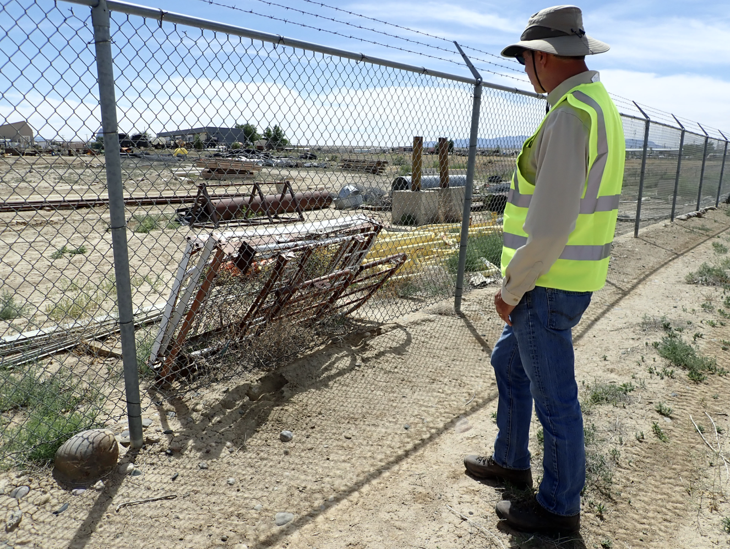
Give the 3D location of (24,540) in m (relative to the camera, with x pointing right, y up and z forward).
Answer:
(-1.58, -1.23, 2.29)

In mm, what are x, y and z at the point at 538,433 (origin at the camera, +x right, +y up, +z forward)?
(1104, -1012, 3175)

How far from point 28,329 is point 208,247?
9.84ft

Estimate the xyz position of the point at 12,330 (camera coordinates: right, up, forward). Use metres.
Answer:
(-3.56, -0.57, 5.02)

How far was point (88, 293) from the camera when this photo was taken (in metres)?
6.47

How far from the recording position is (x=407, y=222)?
12830 millimetres

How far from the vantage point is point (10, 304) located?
16.4 feet

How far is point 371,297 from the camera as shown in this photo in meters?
5.79

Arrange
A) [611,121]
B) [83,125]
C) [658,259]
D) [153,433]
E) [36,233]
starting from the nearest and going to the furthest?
[611,121]
[83,125]
[153,433]
[658,259]
[36,233]

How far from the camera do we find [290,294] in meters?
3.68

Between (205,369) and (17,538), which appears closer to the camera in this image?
(17,538)

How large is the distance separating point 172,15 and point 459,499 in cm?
298

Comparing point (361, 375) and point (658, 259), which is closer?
point (361, 375)

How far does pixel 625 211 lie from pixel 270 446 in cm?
1335

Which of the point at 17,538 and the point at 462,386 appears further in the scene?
the point at 462,386

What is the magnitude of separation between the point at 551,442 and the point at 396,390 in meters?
1.79

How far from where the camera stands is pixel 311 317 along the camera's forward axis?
14.2 feet

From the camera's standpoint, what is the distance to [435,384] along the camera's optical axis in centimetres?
405

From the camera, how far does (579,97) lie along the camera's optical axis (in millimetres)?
1972

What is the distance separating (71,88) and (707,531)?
3809 mm

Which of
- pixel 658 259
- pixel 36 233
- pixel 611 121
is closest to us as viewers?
pixel 611 121

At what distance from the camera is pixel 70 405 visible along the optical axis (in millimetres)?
3391

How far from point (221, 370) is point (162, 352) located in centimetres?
45
